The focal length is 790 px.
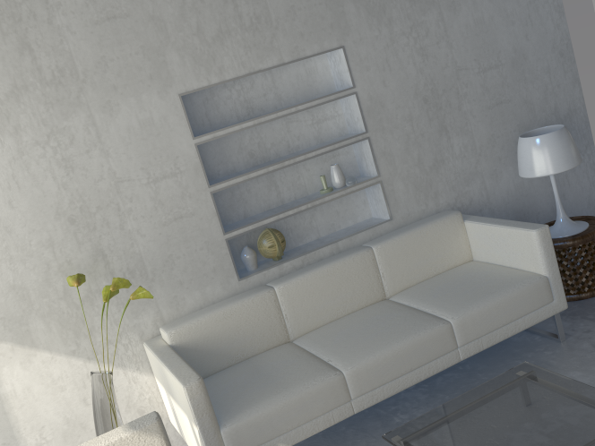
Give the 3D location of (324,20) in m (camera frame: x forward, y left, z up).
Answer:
(4.14, -0.14, 1.06)

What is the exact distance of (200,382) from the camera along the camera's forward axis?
3.18m

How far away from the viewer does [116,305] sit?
3863 mm

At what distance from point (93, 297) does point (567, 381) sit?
2168 millimetres

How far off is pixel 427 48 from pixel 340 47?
543 mm

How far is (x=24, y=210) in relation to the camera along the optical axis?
3.67 metres

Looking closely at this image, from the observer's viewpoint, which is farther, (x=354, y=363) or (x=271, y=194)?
(x=271, y=194)

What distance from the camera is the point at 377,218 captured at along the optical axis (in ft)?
14.8

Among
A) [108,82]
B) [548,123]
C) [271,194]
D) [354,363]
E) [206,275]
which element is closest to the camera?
[354,363]

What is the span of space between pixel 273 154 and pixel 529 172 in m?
1.39

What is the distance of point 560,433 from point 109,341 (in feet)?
7.00

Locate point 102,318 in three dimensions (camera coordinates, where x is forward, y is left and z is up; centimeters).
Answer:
(351, 85, -42)

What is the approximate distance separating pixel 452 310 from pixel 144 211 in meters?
1.54

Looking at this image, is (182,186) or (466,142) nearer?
(182,186)

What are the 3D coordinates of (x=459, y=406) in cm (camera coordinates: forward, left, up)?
(317, -65, -73)

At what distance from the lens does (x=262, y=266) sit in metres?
4.23

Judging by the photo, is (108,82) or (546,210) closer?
(108,82)

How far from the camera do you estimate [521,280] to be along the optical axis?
377cm

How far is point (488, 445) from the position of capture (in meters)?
2.83

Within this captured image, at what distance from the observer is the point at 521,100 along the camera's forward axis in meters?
4.65

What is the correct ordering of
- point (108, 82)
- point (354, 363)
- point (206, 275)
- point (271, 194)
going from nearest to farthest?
point (354, 363) < point (108, 82) < point (206, 275) < point (271, 194)

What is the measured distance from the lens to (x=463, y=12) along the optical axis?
14.6ft

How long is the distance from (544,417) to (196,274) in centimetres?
184
